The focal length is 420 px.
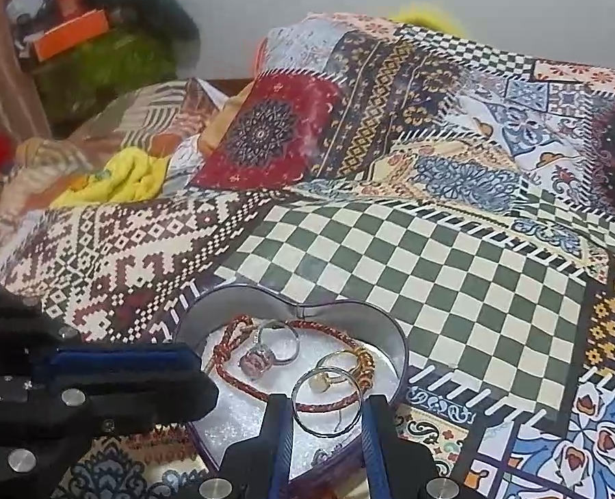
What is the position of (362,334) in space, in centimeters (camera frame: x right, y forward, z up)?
(2.4, 18.3, -3.7)

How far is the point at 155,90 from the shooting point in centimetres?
104.6

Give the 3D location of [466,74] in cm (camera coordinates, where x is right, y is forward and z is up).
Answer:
(24.2, 58.5, 27.9)

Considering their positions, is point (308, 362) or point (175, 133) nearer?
point (308, 362)

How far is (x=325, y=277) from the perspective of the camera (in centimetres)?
23.9

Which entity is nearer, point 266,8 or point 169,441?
point 169,441

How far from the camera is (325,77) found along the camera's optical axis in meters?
0.556

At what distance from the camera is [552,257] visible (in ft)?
0.753

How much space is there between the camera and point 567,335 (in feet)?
0.638

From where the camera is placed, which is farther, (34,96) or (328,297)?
(34,96)

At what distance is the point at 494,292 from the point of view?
8.53 inches

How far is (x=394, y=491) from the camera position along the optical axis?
7.4cm

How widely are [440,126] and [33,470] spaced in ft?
1.620

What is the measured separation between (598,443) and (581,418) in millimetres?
16

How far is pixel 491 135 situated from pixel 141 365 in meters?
0.480

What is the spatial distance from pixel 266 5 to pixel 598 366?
1.551 meters

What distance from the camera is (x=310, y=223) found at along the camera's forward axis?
0.865ft
